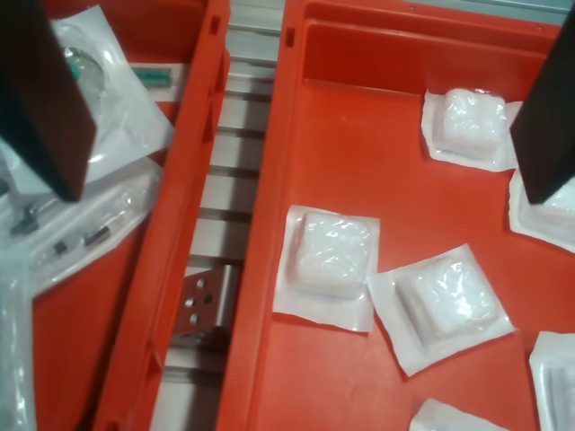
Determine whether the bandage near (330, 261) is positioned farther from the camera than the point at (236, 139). No.
